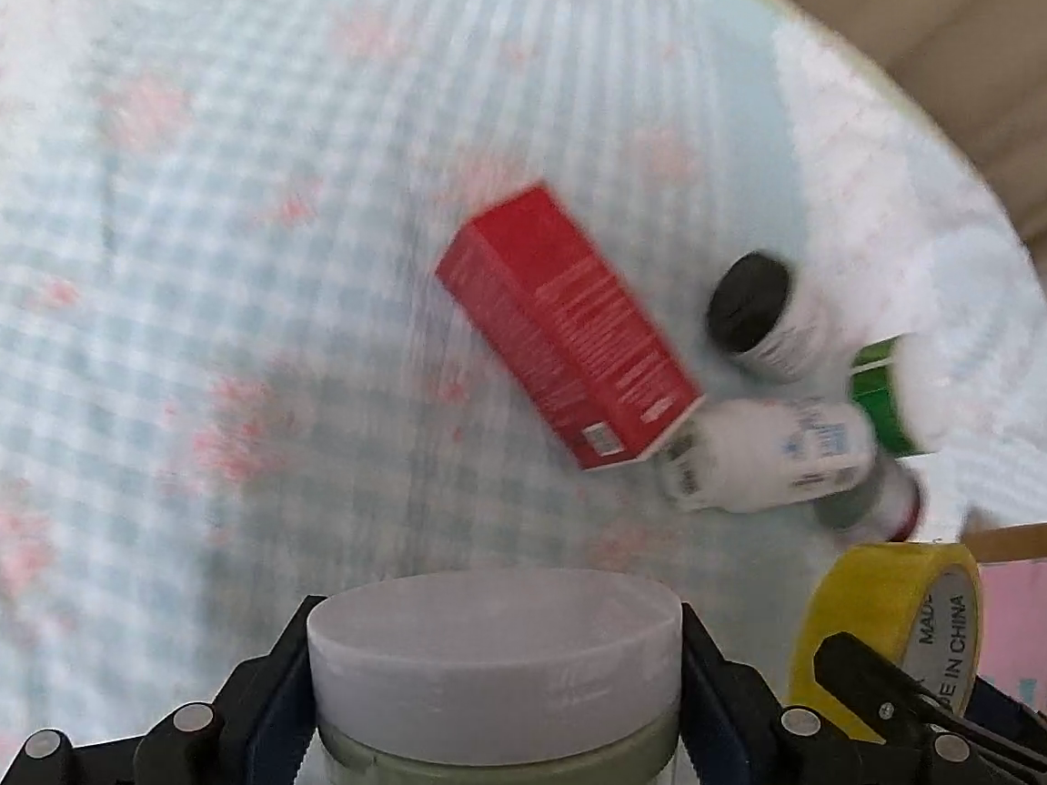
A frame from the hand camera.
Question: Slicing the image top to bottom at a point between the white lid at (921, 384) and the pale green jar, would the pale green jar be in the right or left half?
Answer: Left

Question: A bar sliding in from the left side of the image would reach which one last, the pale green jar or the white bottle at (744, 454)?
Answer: The white bottle

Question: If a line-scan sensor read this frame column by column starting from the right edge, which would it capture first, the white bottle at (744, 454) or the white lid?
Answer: The white lid

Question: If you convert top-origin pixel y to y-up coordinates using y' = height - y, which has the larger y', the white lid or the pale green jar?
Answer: The white lid

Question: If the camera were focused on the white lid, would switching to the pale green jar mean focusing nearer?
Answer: Yes

